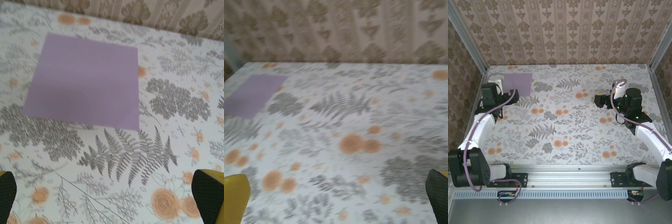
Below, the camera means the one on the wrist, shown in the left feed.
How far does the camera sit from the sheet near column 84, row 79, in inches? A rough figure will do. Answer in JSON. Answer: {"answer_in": 13}
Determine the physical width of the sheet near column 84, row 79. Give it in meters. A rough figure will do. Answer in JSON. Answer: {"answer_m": 0.19}
